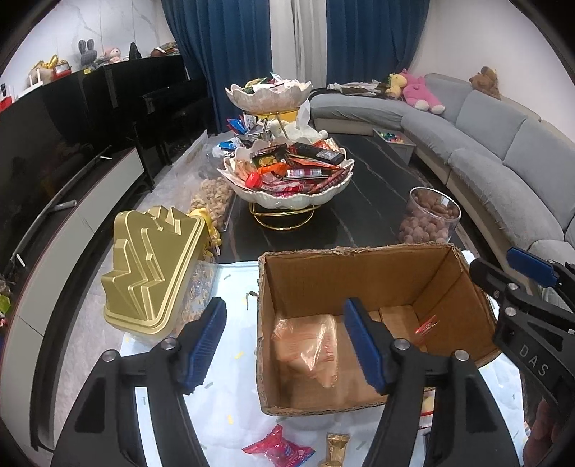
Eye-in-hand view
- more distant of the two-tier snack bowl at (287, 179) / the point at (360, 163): The point at (360, 163).
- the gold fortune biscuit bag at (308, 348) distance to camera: 26.4cm.
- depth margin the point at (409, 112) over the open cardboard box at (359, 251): 113.1cm.
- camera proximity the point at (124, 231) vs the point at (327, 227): The point at (124, 231).
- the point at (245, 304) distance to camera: 34.2cm.
